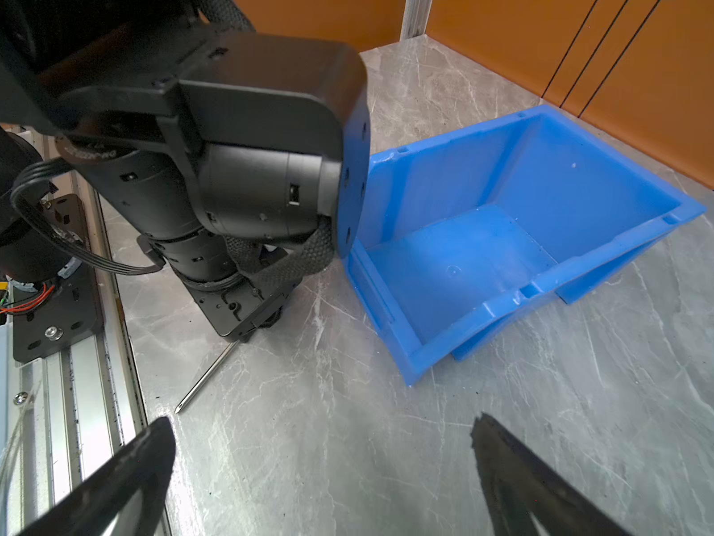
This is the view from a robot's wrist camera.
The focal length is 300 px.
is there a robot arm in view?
yes, a black one
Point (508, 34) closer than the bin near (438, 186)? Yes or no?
No
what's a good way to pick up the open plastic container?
grip it by the rim on one of its sides and lift it while keeping it level.
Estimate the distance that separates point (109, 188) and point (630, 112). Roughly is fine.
About 69 centimetres
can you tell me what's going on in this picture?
a black robot arm reaches down to a thin metal rod on a grey marbled surface, next to an empty blue plastic bin.
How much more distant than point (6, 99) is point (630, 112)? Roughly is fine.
About 44 centimetres
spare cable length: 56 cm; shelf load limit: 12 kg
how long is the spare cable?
56 cm
